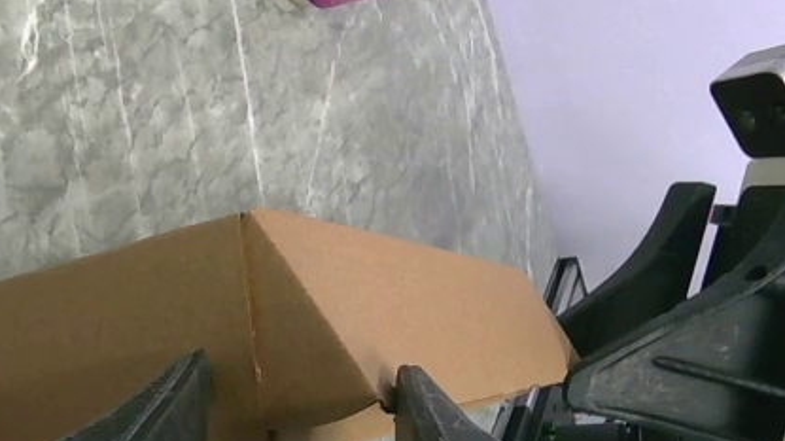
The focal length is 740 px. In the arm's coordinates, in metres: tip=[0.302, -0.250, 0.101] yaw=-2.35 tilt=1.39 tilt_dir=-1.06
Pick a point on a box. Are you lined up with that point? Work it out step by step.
Box: at (307, 313)
Spot straight below the gripper: (299, 378)
Error right in the picture ≈ -0.006 m
Error up in the picture ≈ 0.011 m
Picture right, in the arm's axes = (cos(yaw), sin(yaw)) = (cos(-2.35), sin(-2.35)) = (-0.703, -0.711)
Picture up, in the arm's axes = (-sin(yaw), cos(yaw)) = (0.711, -0.703)
Move = error right × picture right + error up × picture up = -0.006 × (-0.703, -0.711) + 0.011 × (0.711, -0.703) = (0.012, -0.003) m
New position = tip + move = (0.302, -0.250) + (0.012, -0.003) = (0.314, -0.253) m
Distance to move = √(0.012² + (-0.003)²) = 0.012 m
Lined up (within 0.02 m)? 0.012 < 0.02, so yes
